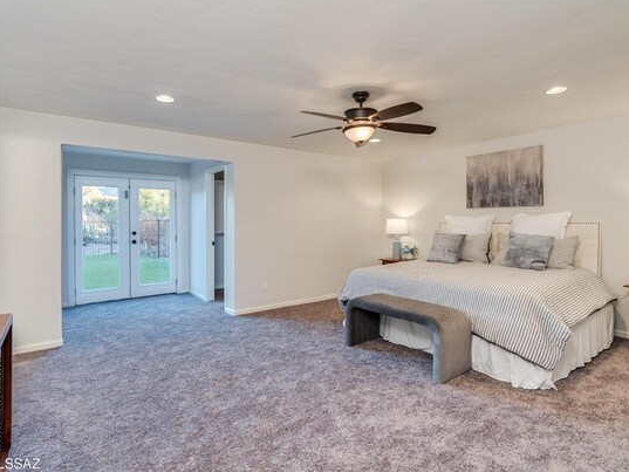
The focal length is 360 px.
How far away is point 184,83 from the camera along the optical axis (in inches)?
111

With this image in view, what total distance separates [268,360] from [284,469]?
1438 mm

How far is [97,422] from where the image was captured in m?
2.26

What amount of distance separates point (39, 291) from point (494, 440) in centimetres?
409

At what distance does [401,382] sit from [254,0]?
2.69 metres

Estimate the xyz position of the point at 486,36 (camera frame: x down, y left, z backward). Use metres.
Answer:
(-1.17, -1.01, -2.12)

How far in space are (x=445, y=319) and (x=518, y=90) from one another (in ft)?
6.47

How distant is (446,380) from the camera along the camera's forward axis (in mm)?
2795

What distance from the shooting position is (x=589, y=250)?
3.99 meters

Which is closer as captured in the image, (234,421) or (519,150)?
(234,421)

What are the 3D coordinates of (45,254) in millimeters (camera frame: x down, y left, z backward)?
(188, 2691, -3597)

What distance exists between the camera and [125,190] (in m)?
5.71

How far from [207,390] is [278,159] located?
132 inches

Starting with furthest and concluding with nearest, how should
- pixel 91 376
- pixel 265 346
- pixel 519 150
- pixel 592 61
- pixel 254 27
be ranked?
pixel 519 150 > pixel 265 346 > pixel 91 376 > pixel 592 61 > pixel 254 27

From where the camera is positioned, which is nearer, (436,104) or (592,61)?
(592,61)

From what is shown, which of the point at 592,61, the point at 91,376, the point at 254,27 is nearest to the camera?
the point at 254,27

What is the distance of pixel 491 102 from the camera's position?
10.7 ft

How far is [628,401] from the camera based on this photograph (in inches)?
96.9

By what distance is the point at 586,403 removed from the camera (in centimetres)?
244

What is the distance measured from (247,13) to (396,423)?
2.50 m

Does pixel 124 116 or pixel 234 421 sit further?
pixel 124 116

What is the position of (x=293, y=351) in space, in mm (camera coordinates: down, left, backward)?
(1106, 203, -3441)

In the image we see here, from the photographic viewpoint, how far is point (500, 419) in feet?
7.43
